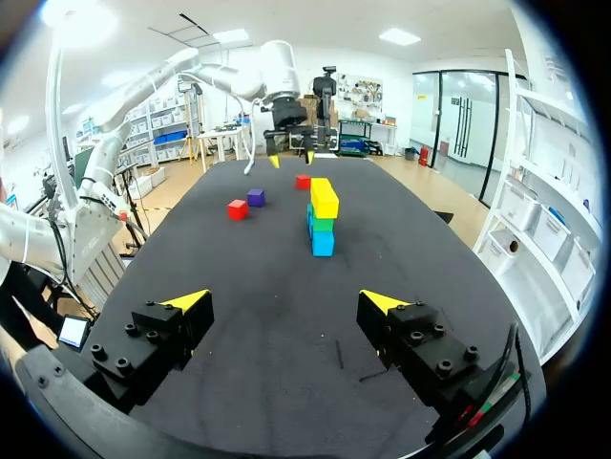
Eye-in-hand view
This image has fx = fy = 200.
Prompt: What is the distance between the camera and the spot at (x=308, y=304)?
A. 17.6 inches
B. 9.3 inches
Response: B. 9.3 inches

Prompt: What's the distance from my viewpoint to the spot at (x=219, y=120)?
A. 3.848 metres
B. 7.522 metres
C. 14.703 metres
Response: A. 3.848 metres

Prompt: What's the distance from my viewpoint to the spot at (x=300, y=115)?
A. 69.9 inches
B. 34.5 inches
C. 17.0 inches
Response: C. 17.0 inches

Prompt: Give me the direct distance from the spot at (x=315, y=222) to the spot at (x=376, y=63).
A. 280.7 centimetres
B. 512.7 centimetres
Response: B. 512.7 centimetres

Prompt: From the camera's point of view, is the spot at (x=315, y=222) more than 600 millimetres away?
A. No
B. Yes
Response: A. No

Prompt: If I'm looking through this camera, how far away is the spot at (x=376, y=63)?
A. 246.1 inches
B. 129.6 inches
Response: B. 129.6 inches

